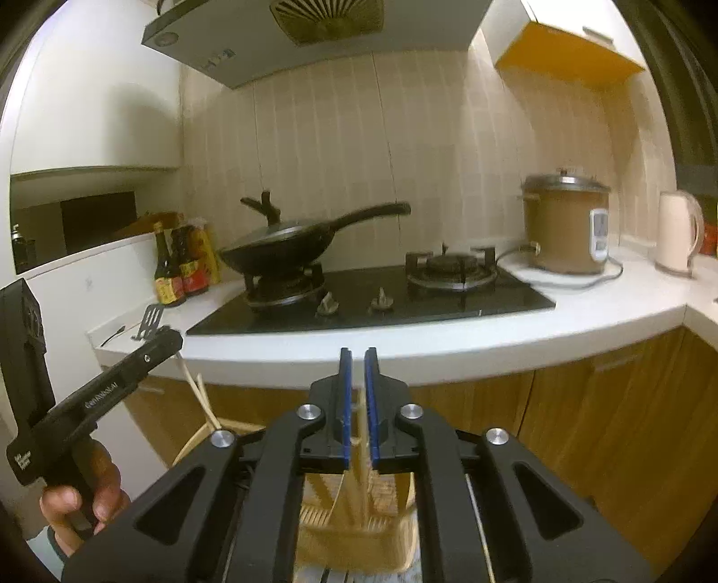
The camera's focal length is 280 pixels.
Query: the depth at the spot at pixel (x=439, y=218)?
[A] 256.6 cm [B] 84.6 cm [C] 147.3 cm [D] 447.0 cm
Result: B
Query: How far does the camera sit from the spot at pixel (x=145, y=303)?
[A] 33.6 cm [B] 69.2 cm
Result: B
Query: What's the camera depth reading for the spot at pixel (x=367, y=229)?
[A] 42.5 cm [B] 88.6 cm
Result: B
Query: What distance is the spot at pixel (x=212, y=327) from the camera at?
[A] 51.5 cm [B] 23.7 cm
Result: A
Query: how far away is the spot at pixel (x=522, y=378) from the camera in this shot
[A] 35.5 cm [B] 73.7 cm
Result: A
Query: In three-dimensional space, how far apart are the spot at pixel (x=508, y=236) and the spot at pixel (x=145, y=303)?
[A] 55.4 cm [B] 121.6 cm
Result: B
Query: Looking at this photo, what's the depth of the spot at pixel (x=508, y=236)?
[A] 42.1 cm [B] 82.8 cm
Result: B
